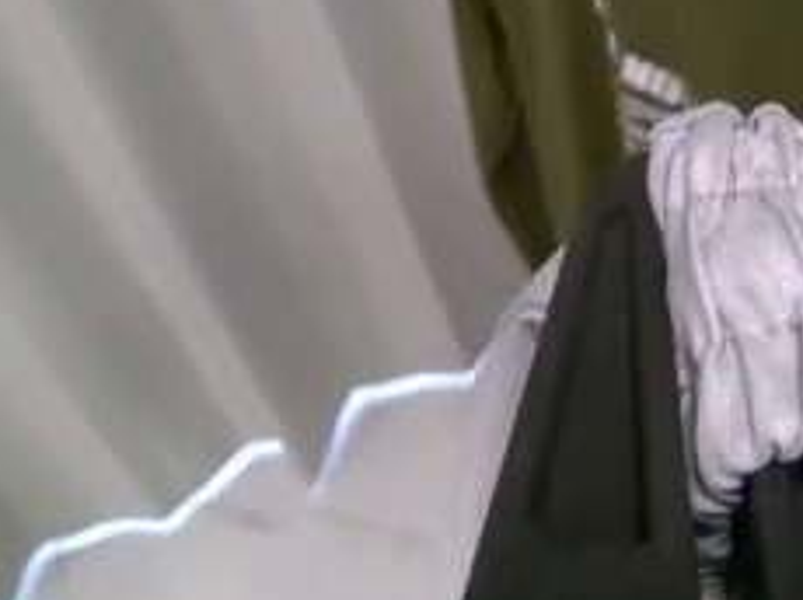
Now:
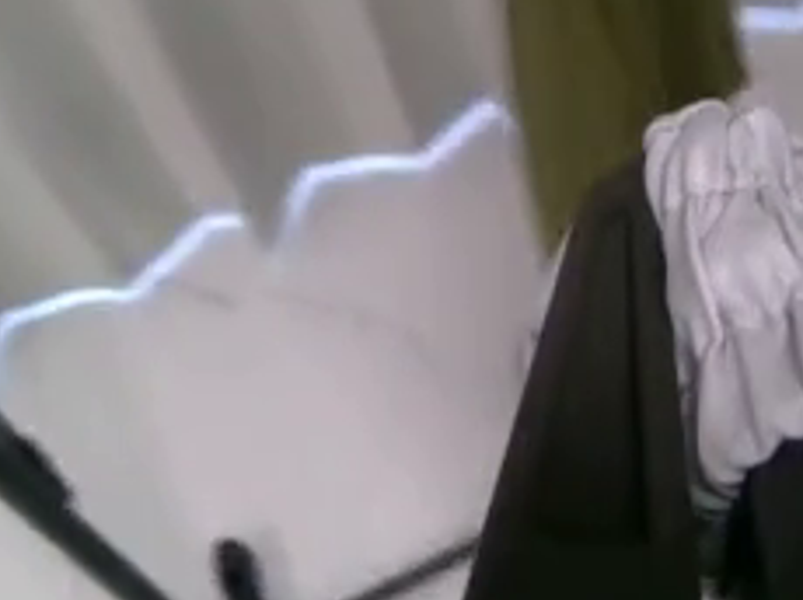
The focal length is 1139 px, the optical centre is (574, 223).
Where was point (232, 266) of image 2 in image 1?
[276, 490]
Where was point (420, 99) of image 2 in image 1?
[467, 321]
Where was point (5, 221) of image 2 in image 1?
[45, 448]
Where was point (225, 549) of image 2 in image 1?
out of view
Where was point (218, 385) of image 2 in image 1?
out of view
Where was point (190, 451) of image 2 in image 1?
out of view
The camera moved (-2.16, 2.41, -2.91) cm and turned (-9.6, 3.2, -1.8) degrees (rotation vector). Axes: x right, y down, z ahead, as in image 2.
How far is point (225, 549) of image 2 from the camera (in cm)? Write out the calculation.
Same point in image 1: out of view, so can't triangulate
Estimated depth ≈ 117.4 cm
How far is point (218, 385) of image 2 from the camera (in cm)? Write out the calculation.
Same point in image 1: out of view, so can't triangulate
Estimated depth ≈ 133.5 cm
